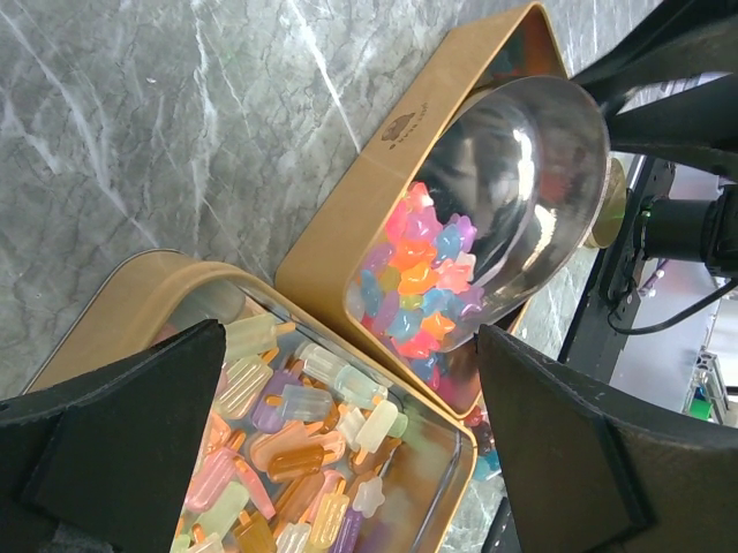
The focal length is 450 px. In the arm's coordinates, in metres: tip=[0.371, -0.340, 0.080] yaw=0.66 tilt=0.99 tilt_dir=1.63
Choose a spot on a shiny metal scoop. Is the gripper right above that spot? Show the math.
Shiny metal scoop: at (519, 166)
Spot straight below the gripper: (276, 310)
Gap right in the picture ≈ 0.126 m
Gap up in the picture ≈ 0.067 m
Picture right, in the arm's axes = (cos(yaw), sin(yaw)) = (cos(0.66), sin(0.66)) = (0.790, 0.613)
Picture up, in the arm's axes = (-sin(yaw), cos(yaw)) = (-0.613, 0.790)
Move = gap right × picture right + gap up × picture up = 0.126 × (0.790, 0.613) + 0.067 × (-0.613, 0.790) = (0.058, 0.130) m
New position = tip + move = (0.371, -0.340) + (0.058, 0.130) = (0.429, -0.210) m
Length of the move = √(0.058² + 0.130²) = 0.142 m
Lined up (within 0.02 m)? 0.142 ≥ 0.02, so no
